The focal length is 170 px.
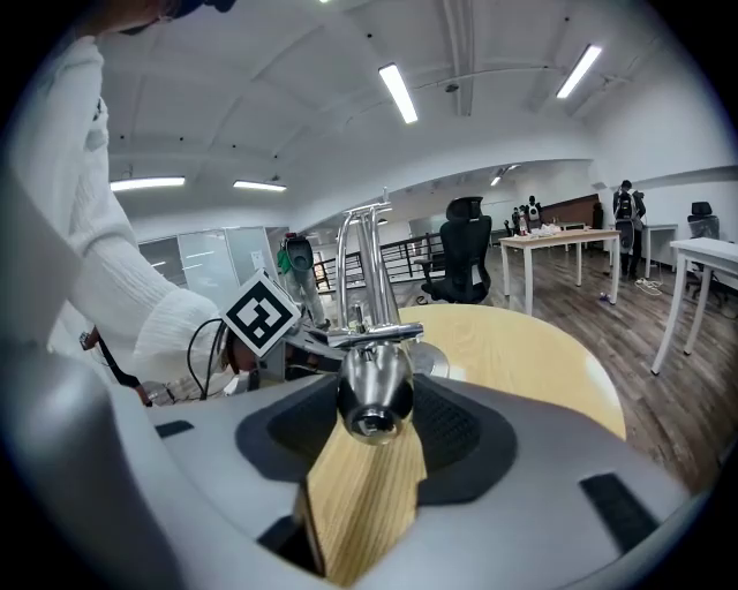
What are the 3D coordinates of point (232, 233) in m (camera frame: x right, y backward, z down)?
(-3.451, -3.557, -1.406)

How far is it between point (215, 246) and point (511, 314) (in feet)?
16.23

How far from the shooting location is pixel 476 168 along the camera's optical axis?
2.81 m

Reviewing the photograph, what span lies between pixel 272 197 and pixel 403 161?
3.97m

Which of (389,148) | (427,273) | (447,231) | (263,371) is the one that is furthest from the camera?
(389,148)

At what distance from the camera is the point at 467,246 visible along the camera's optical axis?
46.85 inches

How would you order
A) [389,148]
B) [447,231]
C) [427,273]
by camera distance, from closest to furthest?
[447,231] → [427,273] → [389,148]

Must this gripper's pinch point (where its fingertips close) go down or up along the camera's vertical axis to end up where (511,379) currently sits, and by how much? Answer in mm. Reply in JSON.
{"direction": "down", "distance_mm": 72}

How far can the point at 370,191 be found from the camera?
12.943ft

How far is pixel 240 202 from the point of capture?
3.72 meters

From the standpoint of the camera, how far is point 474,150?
2.69 metres

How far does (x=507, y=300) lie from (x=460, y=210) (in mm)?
1469

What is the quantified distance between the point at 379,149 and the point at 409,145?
28.51 inches

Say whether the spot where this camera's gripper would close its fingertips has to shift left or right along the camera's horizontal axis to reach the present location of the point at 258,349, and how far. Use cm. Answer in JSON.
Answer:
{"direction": "left", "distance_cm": 10.6}

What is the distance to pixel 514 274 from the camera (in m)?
2.60

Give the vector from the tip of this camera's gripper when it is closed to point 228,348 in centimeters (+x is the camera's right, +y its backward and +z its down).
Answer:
(-15.7, -5.6, 1.5)

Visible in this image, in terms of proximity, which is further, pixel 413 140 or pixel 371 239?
pixel 413 140

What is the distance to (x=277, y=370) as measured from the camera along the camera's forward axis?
0.543ft

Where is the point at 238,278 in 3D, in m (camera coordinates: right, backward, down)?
(-3.211, -3.615, -0.276)

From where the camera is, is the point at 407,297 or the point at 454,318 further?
the point at 407,297

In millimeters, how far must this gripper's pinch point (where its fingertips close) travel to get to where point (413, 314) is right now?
420

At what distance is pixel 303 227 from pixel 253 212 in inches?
63.10

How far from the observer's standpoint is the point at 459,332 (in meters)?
0.34

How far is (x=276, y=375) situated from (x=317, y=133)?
15.253 feet

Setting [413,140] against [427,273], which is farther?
[413,140]

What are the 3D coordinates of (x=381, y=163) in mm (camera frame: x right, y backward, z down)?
(240, -3583, -2997)

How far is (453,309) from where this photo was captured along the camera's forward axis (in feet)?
1.50
